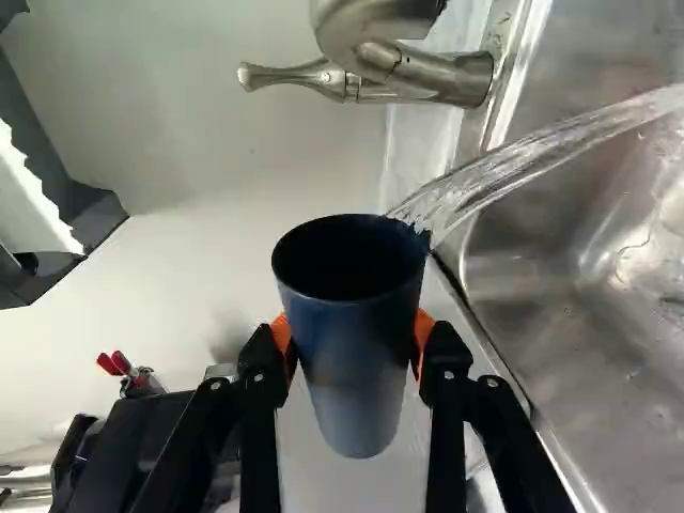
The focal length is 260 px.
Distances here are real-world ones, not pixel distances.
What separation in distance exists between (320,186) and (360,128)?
11.4 centimetres

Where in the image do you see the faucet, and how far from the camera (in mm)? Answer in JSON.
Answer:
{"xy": [433, 81], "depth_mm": 256}

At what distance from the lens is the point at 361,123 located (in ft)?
1.312

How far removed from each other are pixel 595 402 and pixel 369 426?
0.287m

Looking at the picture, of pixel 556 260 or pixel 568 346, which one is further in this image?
pixel 556 260

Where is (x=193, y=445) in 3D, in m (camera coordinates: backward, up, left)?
(-0.094, -0.067, 0.059)

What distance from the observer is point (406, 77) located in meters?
0.233

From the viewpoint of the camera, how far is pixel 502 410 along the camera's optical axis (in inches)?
4.16

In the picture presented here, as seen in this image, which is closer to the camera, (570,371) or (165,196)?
(570,371)

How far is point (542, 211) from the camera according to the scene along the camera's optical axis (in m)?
0.345

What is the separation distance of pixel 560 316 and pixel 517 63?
31.5 cm

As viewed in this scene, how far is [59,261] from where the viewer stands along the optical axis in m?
0.296

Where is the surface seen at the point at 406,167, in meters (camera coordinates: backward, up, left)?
(-0.426, 0.166, -0.092)

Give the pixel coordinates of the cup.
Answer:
[358, 364]

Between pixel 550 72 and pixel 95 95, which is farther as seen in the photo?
pixel 95 95

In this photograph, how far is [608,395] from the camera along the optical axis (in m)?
0.271

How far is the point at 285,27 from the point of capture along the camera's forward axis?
1.045ft

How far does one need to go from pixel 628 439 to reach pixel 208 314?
707 mm

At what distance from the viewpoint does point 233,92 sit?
351 mm
